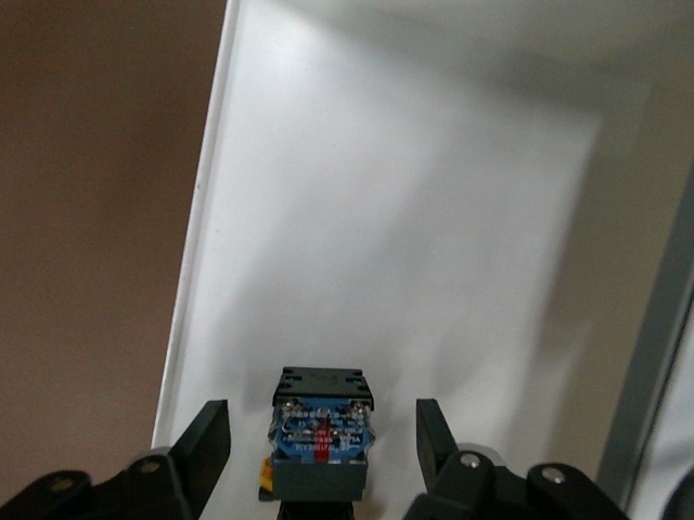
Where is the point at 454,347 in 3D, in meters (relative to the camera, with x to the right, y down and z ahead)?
(0.044, 0.036, 0.175)

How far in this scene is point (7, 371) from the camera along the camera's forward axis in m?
0.365

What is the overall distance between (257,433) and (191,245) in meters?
0.082

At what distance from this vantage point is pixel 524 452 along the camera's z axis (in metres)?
0.182

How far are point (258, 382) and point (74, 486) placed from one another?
0.076 meters

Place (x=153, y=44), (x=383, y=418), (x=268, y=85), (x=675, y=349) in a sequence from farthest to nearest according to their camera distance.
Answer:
(x=153, y=44) > (x=383, y=418) > (x=268, y=85) > (x=675, y=349)

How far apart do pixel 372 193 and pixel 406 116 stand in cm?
3.2

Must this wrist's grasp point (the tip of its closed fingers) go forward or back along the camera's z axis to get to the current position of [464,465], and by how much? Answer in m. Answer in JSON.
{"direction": "back", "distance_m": 0.056}

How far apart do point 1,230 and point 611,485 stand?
442 mm

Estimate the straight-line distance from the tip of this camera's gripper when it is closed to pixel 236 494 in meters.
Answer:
0.055

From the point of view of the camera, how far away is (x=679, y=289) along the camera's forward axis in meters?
0.103

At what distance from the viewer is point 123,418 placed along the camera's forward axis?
0.378m

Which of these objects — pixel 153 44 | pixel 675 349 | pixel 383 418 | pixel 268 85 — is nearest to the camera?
pixel 675 349

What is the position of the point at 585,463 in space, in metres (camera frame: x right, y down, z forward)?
(0.103, 0.088, 0.182)

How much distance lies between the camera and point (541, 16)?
0.138 m

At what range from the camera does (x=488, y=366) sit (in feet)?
0.581

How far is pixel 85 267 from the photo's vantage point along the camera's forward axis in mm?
359

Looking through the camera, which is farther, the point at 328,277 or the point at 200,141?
the point at 200,141

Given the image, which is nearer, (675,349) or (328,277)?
(675,349)

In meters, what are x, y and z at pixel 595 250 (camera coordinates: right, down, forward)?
(0.102, -0.005, 0.172)

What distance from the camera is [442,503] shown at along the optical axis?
0.286 ft

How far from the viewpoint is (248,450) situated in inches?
6.84

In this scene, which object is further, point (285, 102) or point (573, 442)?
point (573, 442)

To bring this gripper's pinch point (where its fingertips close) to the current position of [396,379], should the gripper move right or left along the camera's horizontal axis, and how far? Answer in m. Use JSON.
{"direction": "right", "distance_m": 0.030}

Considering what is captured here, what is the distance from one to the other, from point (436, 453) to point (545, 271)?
0.308ft

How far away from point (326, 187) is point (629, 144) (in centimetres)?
12.3

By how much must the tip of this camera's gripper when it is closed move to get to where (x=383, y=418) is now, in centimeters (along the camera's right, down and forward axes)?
(2.5, 0.7, 1.3)
